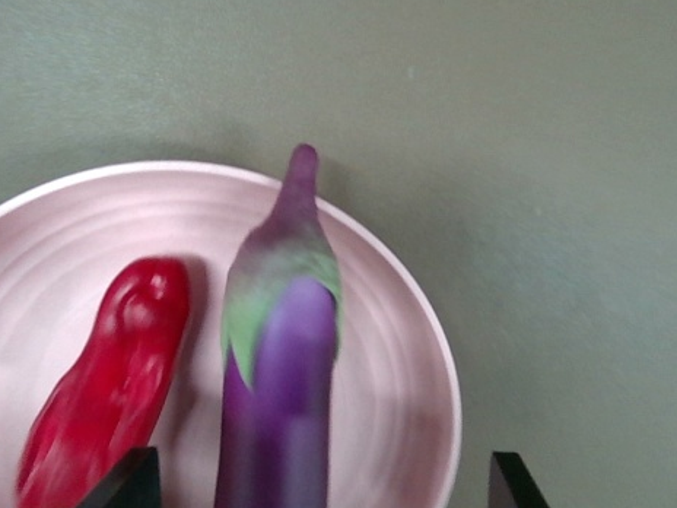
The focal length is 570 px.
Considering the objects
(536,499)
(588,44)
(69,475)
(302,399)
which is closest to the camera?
(536,499)

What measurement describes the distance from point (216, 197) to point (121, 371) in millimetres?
64

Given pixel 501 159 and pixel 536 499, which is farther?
pixel 501 159

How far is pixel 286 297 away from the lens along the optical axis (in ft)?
0.516

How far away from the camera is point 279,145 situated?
0.683 ft

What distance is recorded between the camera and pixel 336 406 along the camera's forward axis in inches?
8.79

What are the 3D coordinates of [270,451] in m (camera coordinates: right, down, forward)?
(-0.018, 0.054, 0.153)

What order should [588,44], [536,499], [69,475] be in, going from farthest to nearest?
[588,44], [69,475], [536,499]

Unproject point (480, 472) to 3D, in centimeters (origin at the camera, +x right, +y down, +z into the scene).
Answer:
(6.3, 9.7, 24.5)

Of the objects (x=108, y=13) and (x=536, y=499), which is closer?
(x=536, y=499)

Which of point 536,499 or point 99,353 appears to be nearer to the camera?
point 536,499

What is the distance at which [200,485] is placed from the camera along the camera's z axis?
22.3cm

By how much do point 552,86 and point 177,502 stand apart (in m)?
0.221

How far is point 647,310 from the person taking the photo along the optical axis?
0.242 metres

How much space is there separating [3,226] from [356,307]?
0.390ft

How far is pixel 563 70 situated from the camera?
0.218m

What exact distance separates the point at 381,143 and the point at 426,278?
5.6 cm

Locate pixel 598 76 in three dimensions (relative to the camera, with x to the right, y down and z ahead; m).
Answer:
(0.103, -0.070, 0.221)

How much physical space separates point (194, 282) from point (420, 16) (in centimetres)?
12.7

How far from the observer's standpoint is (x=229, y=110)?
0.669 feet

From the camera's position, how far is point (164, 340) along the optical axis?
0.183m

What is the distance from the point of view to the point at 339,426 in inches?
8.81

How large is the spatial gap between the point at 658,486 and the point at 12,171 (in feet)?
1.005
